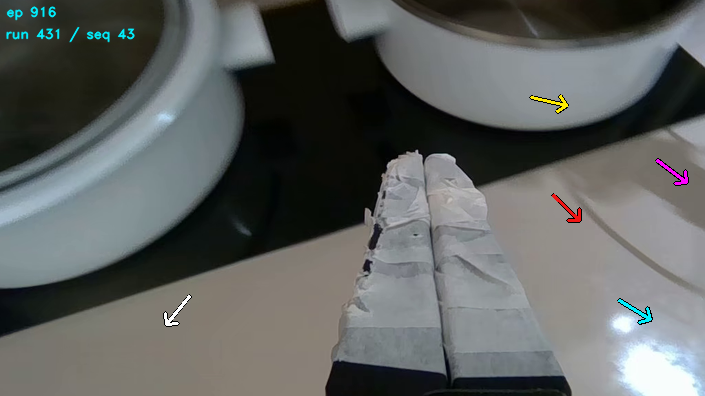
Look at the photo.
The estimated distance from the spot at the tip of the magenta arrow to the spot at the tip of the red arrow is 108 mm.
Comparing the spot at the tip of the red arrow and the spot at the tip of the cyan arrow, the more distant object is the spot at the tip of the red arrow.
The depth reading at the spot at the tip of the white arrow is 363 mm.
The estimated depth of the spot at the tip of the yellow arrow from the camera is 389 mm.
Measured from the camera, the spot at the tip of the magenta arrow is 385 mm away.
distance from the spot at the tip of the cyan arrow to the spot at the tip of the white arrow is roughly 378 mm
